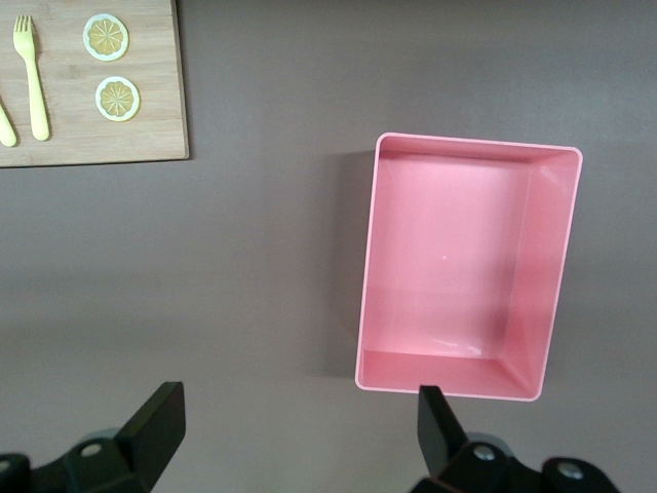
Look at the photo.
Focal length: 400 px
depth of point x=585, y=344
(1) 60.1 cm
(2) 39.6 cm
1
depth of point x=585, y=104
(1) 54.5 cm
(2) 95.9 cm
1
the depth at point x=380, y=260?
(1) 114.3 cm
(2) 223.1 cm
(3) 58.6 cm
3
